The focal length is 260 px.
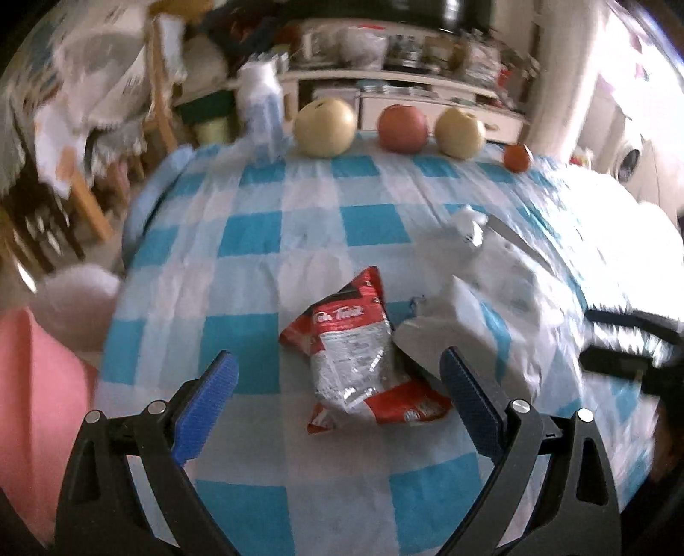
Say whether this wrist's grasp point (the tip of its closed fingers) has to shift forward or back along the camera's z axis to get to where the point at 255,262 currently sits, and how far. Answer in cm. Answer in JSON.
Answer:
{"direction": "forward", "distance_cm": 7.3}

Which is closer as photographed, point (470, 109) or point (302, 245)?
point (302, 245)

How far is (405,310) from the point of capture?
0.18m

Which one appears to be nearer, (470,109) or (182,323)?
(182,323)

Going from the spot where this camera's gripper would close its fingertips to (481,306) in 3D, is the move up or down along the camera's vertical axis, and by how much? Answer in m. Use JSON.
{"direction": "up", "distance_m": 0.020}

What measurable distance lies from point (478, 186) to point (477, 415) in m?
0.30

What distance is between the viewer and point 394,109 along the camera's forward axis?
0.29m

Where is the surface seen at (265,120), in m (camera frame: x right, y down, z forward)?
(-0.085, -0.185, 0.256)

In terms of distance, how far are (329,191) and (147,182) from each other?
0.825 feet

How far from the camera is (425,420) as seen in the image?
107 mm

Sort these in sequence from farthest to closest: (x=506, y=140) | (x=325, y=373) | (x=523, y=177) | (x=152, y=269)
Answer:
(x=506, y=140) > (x=523, y=177) > (x=152, y=269) > (x=325, y=373)

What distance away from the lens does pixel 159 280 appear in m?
0.19

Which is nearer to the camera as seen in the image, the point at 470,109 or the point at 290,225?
the point at 290,225

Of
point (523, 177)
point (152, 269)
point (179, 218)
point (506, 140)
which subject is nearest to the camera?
point (152, 269)

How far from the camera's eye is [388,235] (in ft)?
0.73

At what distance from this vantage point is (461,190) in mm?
277

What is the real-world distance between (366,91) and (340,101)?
1068mm

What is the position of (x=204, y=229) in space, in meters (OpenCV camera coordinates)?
(-0.131, -0.048, 0.230)

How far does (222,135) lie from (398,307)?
139.5 cm

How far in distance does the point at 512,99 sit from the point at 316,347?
191.6cm

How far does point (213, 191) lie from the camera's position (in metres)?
0.27

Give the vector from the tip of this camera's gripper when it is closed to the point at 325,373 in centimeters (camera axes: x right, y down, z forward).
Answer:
(-0.6, 0.7, -2.0)

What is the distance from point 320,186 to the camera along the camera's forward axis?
27.2 centimetres

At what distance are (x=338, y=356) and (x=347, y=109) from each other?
0.971 feet

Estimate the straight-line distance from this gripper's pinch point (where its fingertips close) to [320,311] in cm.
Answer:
2.2

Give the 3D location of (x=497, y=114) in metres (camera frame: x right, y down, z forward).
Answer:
(0.964, -0.993, 1.129)

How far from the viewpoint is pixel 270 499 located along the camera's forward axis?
0.330 feet
